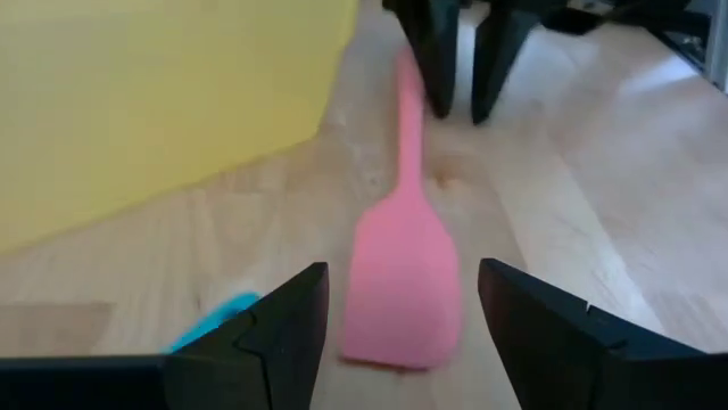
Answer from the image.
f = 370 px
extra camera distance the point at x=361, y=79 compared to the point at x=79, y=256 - 93 mm.
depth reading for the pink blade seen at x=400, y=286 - 122 mm.
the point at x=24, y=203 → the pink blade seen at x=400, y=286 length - 114 mm.
